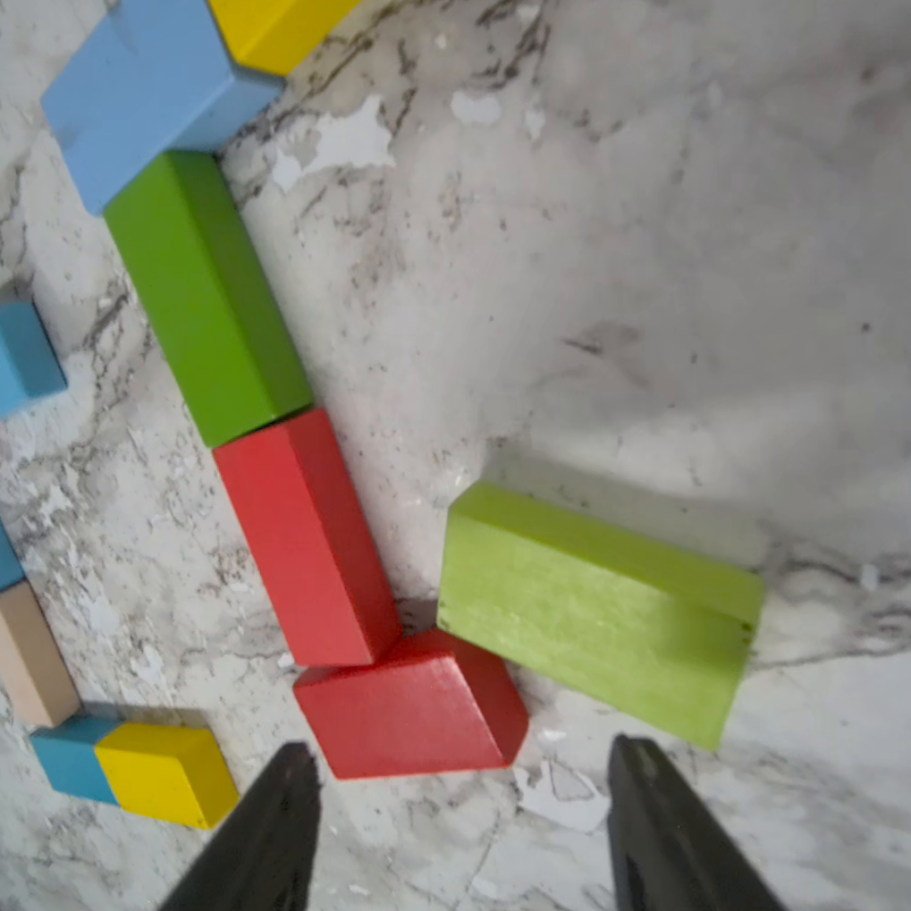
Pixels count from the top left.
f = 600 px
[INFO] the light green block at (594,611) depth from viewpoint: 11 cm.
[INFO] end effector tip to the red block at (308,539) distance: 7 cm.
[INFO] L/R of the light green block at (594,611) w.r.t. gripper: Right.
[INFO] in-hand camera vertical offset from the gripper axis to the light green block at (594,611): Up by 1 cm.
